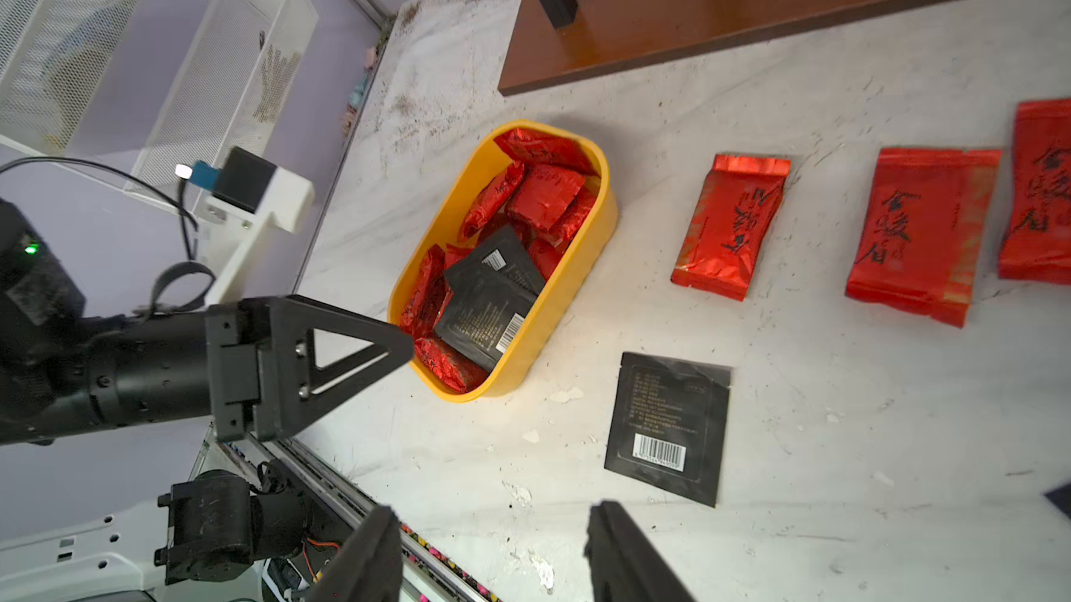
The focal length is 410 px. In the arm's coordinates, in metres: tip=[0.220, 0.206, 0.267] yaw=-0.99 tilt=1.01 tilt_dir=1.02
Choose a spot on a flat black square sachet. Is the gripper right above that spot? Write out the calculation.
Flat black square sachet: pixel (668, 426)
Spot straight below the gripper: (692, 500)
Offset right in the image: about -0.008 m
Offset up in the image: about 0.046 m
Image right, in the arm's axes = (cos(yaw), sin(yaw)) = (cos(-0.99), sin(-0.99)) = (0.549, -0.836)
Image up, in the arm's axes = (-sin(yaw), cos(yaw)) = (0.836, 0.549)
Move = offset right * image right + offset up * image up = -0.008 * (0.549, -0.836) + 0.046 * (0.836, 0.549) = (0.034, 0.032) m
New position = tip + move = (0.220, 0.206) + (0.034, 0.032) = (0.254, 0.238) m
Length of the move = sqrt(0.034^2 + 0.032^2) = 0.047 m
Lined up (within 0.02 m)? 0.047 >= 0.02, so no
